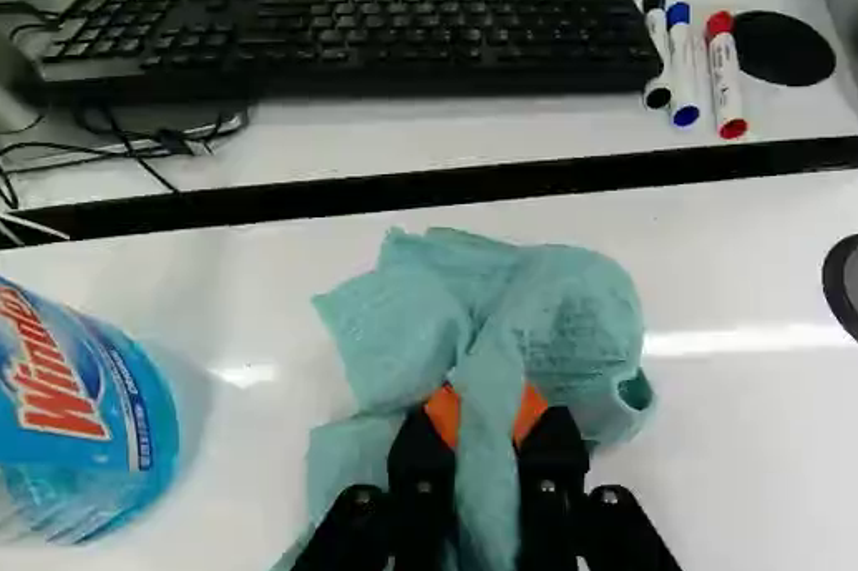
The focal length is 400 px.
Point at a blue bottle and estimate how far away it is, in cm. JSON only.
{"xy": [57, 434], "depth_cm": 14.2}
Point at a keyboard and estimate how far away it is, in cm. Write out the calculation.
Position in the image: (414, 39)
Endpoints: (47, 47), (646, 33)
Apparent size = √((646 - 47)² + (47 - 33)²) = 599 px
Physical size ≈ 42.6 cm
Distance from the camera = focal length · physical size / apparent size = 400 · 42.6 / 599 = 28.4 cm
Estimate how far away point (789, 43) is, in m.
0.307
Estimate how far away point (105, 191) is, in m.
0.263
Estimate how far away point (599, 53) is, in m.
0.265
